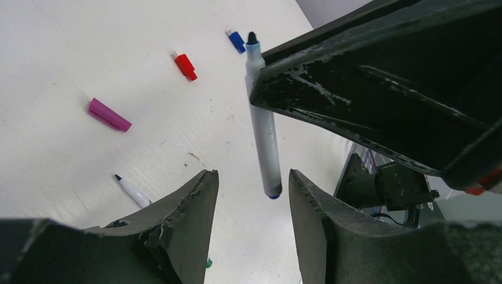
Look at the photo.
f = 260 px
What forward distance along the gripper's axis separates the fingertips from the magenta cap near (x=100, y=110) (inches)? about 3.9 inches
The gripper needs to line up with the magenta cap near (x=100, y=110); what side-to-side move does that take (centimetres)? 14.7 centimetres to the left
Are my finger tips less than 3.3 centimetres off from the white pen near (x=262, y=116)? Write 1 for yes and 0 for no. 0
